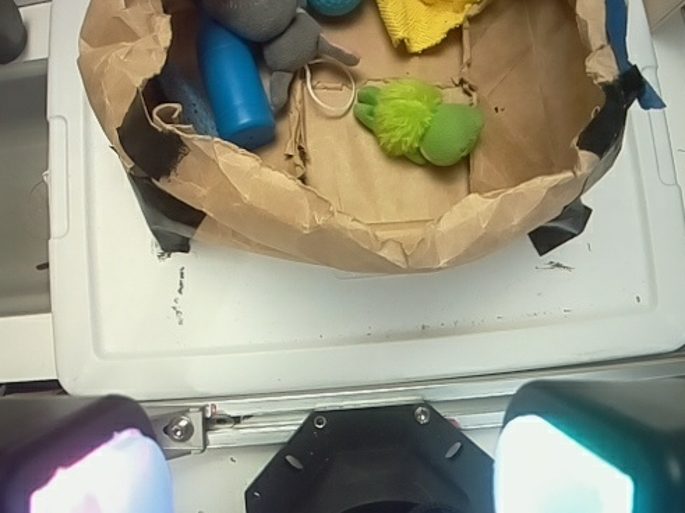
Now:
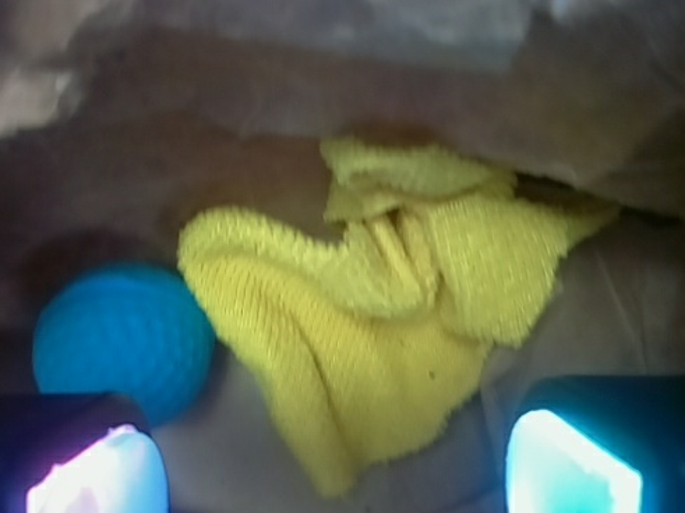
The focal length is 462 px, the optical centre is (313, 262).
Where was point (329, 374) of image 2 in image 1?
[407, 11]
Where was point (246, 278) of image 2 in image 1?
out of view
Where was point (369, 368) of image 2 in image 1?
[422, 16]
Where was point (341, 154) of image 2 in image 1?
out of view
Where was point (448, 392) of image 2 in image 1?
[451, 26]
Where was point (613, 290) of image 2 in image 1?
[527, 17]
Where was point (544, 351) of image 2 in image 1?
[493, 31]
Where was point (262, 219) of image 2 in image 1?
out of view
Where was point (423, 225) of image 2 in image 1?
out of view
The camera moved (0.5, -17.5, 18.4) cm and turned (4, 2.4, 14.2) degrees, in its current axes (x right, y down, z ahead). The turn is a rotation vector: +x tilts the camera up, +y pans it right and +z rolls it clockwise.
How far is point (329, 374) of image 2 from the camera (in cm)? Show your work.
Same point in image 1: (407, 11)
Lens distortion: small
With the camera's turn undone = (407, 11) rotated by (-4, -2.4, -14.2) degrees = (326, 40)
Parallax in y = 40 - 374 = -334 px
Pixels from centre = 40 - 262 = -222 px
Depth = (focal length * move down - pixels from centre * move ahead) / parallax = (462 * (-17.5) - (-222) * 18.4) / (-334) = (-8085 - (-4084.8)) / (-334) = -4000.2 / (-334) = 12.0 cm
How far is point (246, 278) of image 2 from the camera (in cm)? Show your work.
Same point in image 1: out of view, so can't triangulate
Depth by eye ~ 11.0 cm
